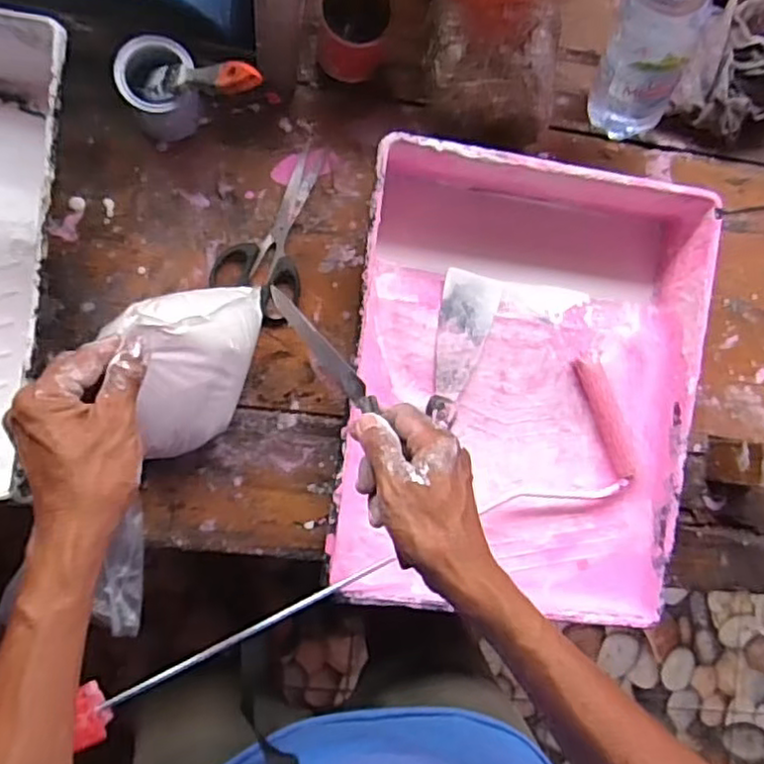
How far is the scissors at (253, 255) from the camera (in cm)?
56.1
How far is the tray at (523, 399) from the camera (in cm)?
55.0
